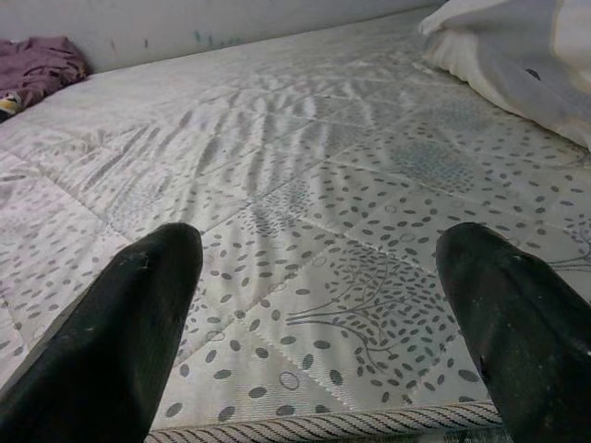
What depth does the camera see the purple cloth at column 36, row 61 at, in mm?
1168
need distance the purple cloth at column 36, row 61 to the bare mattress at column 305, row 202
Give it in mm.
1273
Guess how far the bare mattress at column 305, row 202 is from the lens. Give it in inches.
12.8
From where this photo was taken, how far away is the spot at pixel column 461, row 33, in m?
0.474
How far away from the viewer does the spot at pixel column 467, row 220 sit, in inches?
10.7
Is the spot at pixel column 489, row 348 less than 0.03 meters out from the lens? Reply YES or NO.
NO
